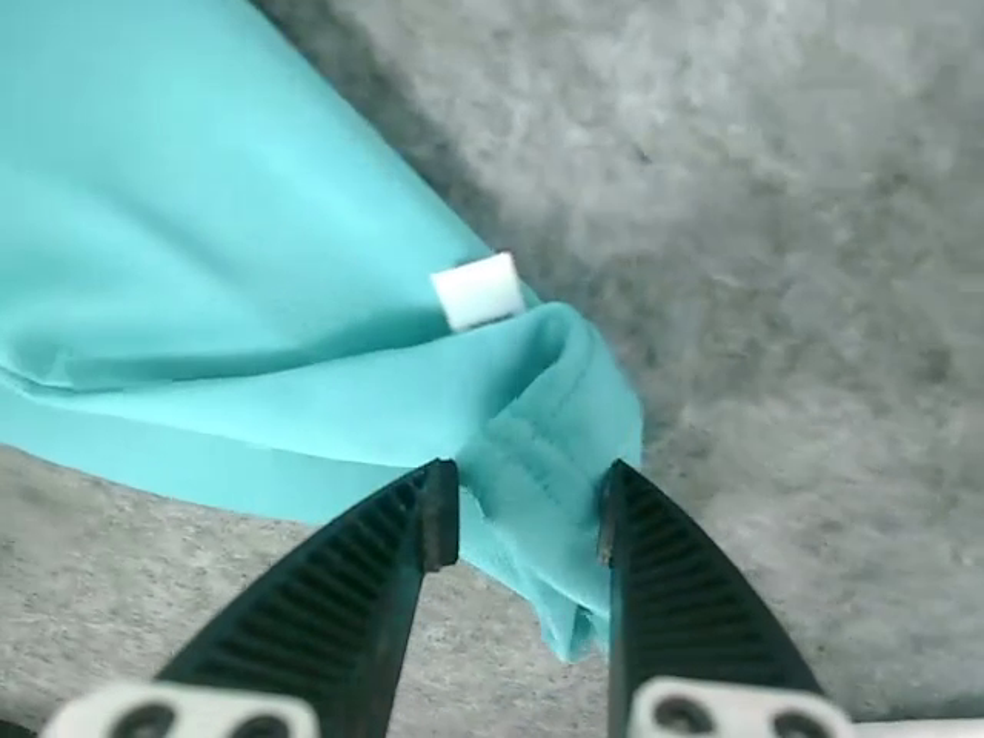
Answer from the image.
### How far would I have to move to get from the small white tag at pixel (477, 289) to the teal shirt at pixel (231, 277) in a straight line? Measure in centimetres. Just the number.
4.5

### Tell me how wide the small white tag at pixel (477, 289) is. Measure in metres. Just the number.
0.015

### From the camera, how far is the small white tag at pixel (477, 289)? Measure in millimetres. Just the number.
125

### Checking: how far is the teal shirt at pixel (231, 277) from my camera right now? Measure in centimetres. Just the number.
12.6

